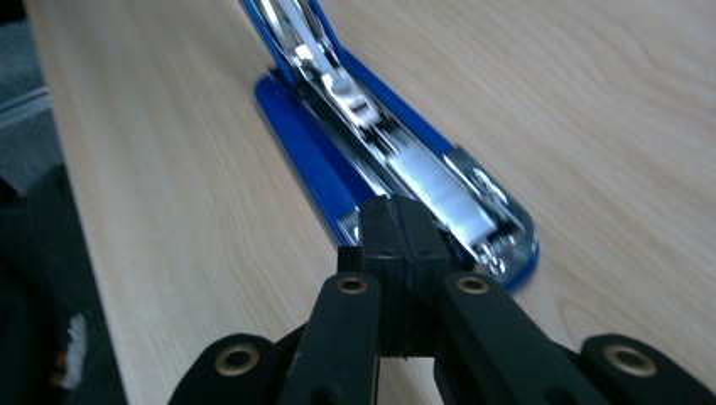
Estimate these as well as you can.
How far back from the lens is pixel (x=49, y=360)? 0.186 metres
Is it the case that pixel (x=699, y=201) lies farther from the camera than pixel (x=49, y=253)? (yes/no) no
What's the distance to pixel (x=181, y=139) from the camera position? 0.167 metres
